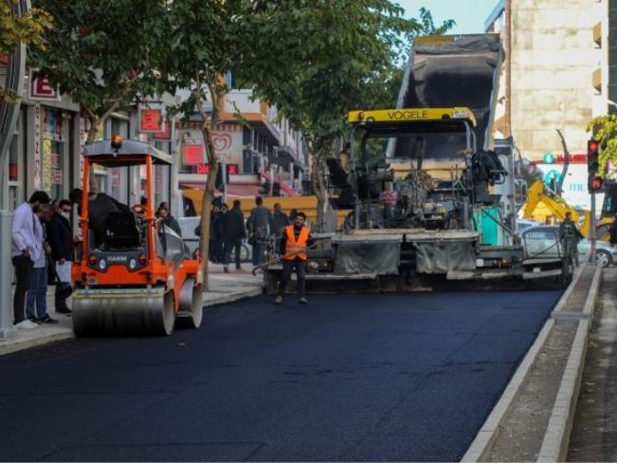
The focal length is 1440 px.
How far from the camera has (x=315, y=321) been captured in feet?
62.6

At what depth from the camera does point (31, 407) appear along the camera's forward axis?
1053 centimetres

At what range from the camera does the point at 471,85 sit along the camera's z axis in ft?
98.0

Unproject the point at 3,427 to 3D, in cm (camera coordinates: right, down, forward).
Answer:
(-203, 130, 956)

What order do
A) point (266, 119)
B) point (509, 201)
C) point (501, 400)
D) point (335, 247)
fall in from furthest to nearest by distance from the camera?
point (266, 119)
point (509, 201)
point (335, 247)
point (501, 400)

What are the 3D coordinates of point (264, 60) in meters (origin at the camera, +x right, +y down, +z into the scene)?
(-0.80, -3.14, 26.33)

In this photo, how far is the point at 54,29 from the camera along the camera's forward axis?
22453mm

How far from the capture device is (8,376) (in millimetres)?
12677

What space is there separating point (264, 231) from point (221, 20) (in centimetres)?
1162

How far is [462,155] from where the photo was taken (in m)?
26.1

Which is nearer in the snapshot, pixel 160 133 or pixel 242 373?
pixel 242 373

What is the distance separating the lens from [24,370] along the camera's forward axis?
13.2m

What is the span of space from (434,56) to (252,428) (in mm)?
21399

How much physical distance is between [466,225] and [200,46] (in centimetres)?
571

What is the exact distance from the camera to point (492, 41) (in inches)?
1199

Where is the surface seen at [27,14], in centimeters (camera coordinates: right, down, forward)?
(-304, -235, 1558)

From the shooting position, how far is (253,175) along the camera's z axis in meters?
62.1

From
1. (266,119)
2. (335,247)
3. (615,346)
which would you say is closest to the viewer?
(615,346)

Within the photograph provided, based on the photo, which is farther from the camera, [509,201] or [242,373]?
[509,201]

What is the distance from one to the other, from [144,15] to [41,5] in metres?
1.61

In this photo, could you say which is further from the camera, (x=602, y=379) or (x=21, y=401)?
(x=602, y=379)

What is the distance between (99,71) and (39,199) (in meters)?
11.2

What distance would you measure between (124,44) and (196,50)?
217cm
